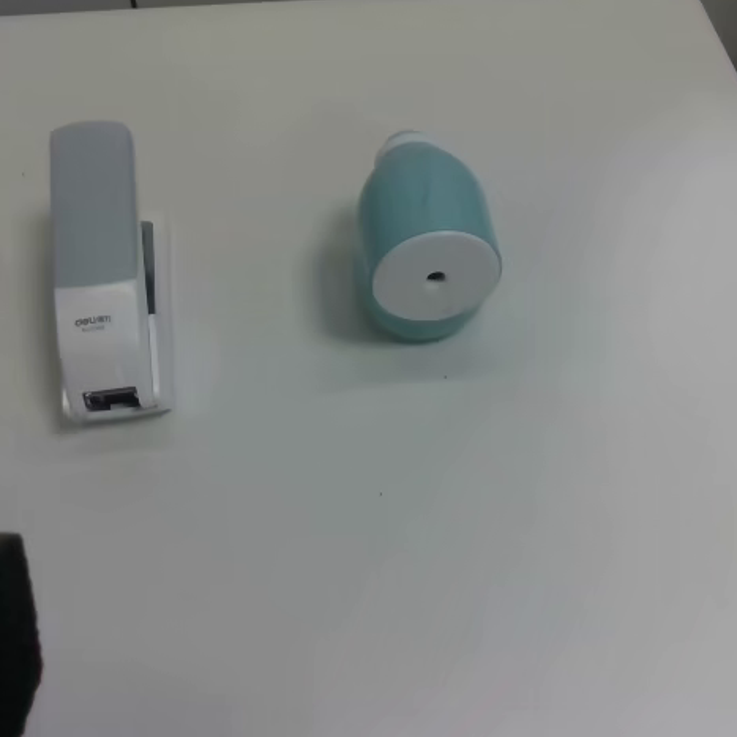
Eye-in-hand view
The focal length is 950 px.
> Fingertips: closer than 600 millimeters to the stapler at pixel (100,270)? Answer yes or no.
Yes.
